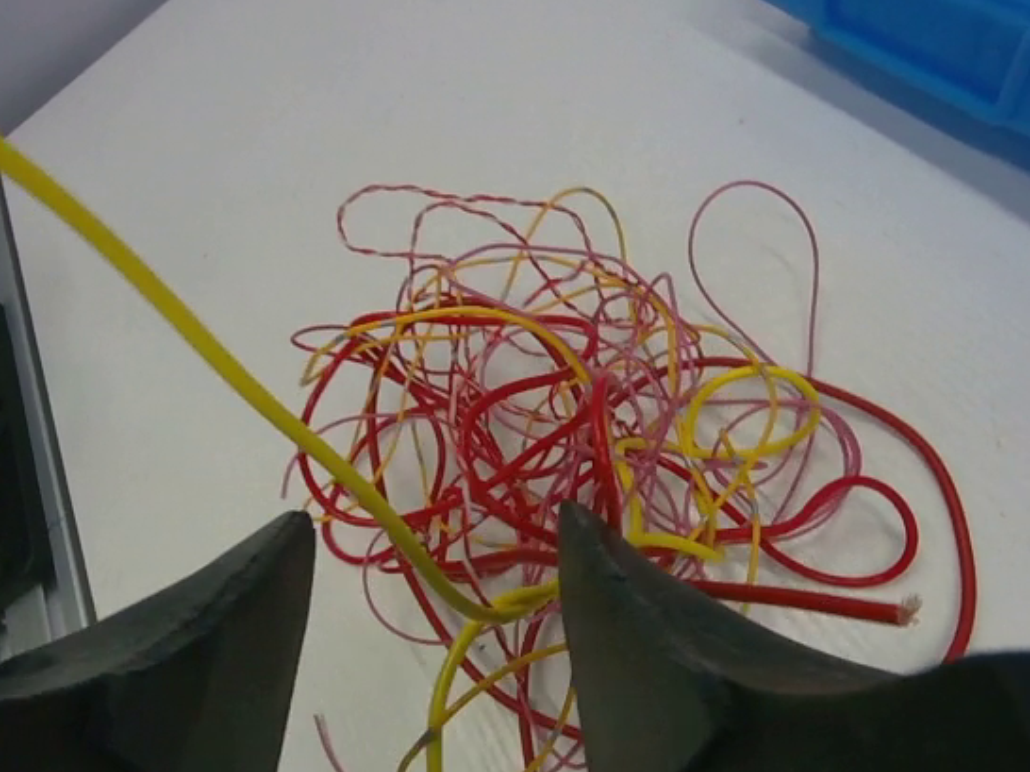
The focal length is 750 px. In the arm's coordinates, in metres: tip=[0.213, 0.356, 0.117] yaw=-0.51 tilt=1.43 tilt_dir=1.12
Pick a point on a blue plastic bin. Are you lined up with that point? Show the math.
Blue plastic bin: at (970, 36)
Where the gripper would land, going straight down: (559, 636)
Offset right in the image ≈ 0.141 m
Offset up in the image ≈ 0.131 m
Image right, in the arm's axes = (cos(yaw), sin(yaw)) = (cos(-0.51), sin(-0.51)) = (0.873, -0.488)
Image up, in the arm's axes = (-sin(yaw), cos(yaw)) = (0.488, 0.873)
Move = offset right * image right + offset up * image up = 0.141 * (0.873, -0.488) + 0.131 * (0.488, 0.873) = (0.187, 0.046) m
Target = tip + move = (0.213, 0.356) + (0.187, 0.046) = (0.400, 0.402) m
Length of the move = sqrt(0.187^2 + 0.046^2) = 0.193 m
Lined up (within 0.02 m)? 0.193 >= 0.02, so no
